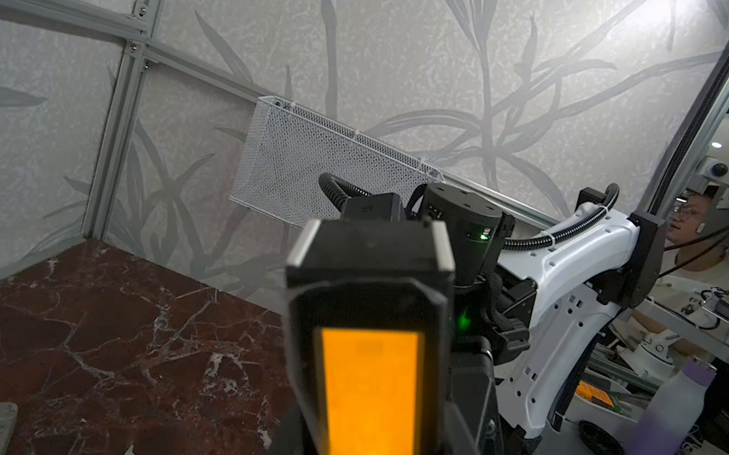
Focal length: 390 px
Comparing how far the surface at x=302, y=302 and the surface at x=41, y=192 are from the camera, the nearer is the surface at x=302, y=302.
The depth at the surface at x=107, y=114 is seventy-five centimetres.
The surface at x=703, y=110 and the surface at x=41, y=192 are one hundred nineteen centimetres apart.
